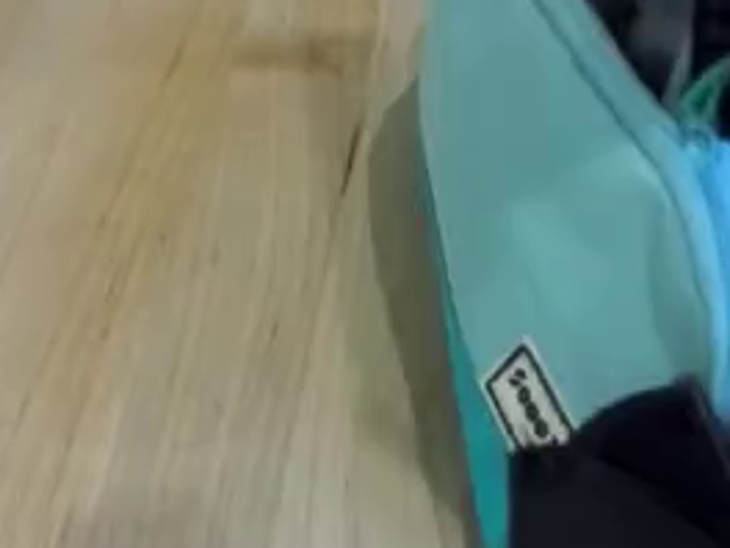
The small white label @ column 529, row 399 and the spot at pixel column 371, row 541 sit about 7 cm from each other.
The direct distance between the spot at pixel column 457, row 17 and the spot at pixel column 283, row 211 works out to 10 cm.
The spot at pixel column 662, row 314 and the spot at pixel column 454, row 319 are 8 cm apart.
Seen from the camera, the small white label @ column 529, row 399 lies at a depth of 23 cm.
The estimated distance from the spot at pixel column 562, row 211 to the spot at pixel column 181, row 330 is 13 cm.
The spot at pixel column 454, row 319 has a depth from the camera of 27 cm.
